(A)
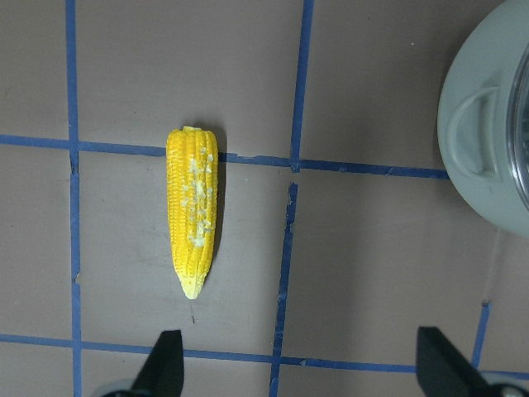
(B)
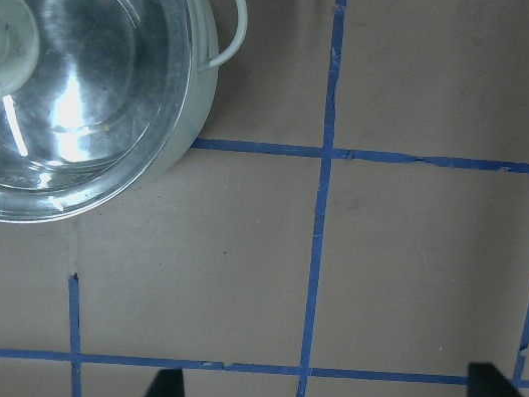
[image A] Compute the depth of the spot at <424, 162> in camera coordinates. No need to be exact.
Maybe 41 cm.
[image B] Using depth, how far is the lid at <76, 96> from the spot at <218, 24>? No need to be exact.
Around 14 cm, point to point.
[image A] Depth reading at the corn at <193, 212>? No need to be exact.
Close to 38 cm.
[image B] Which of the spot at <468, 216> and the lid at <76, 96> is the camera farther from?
The spot at <468, 216> is the more distant one.
